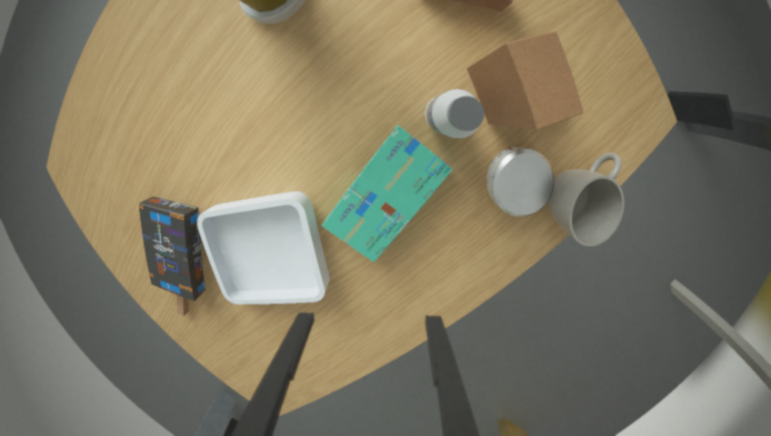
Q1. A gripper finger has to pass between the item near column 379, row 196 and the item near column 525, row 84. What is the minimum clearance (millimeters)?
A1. 73 millimetres

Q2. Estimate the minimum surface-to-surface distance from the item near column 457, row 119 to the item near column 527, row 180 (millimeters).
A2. 59 millimetres

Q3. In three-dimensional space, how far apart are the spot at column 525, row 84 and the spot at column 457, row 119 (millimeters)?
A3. 63 millimetres

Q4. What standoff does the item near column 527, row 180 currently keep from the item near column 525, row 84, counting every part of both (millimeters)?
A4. 37 millimetres

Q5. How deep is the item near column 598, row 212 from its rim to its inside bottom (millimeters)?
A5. 72 millimetres

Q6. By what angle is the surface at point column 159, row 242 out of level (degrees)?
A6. 0 degrees

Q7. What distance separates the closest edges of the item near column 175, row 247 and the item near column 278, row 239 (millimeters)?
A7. 21 millimetres

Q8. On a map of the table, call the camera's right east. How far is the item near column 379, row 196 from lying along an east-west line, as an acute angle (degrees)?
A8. 52 degrees

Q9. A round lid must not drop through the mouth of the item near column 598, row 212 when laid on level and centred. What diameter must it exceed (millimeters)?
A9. 84 millimetres

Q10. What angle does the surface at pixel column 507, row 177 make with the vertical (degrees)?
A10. 90 degrees

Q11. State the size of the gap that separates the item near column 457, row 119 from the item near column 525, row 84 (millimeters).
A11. 24 millimetres

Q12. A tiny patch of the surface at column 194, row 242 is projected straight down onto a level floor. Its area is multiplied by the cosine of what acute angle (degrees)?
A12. 90 degrees

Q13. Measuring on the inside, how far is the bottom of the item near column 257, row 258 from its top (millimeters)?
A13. 26 millimetres

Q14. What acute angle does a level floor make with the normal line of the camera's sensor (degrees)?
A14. 70 degrees

